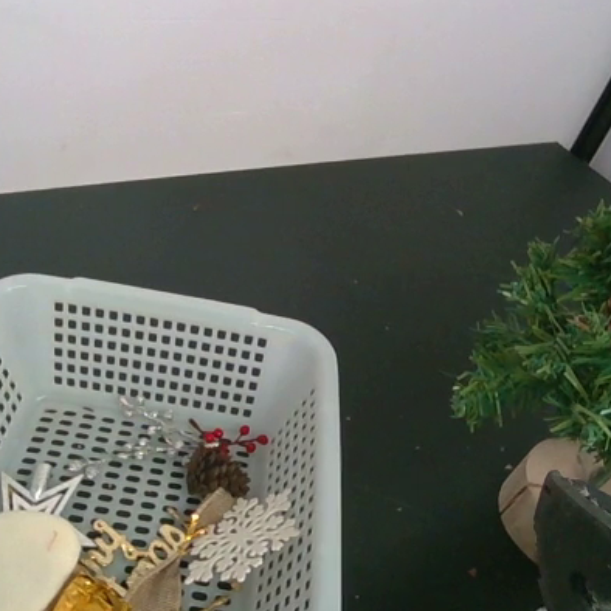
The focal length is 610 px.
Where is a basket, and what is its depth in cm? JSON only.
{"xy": [24, 382], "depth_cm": 47.5}
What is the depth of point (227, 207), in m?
0.73
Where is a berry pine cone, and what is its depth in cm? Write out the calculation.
Position in the image: (213, 472)
Edges: (186, 470), (245, 472)
Span in the image = sqrt((245 - 186)^2 + (472 - 470)^2) = 59 px
Actual span ≈ 4.4 cm
Distance from the camera = focal length * actual span / span in the image = 610 * 4.4 / 59 = 45.5 cm
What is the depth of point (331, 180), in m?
0.80
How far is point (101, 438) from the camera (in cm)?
47.7
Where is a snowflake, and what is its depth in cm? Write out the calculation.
Position in the image: (255, 529)
Edges: (189, 583), (289, 499)
Span in the image = sqrt((289 - 189)^2 + (583 - 499)^2) = 131 px
Actual span ≈ 8.0 cm
Distance from the camera = focal length * actual span / span in the image = 610 * 8.0 / 131 = 37.3 cm
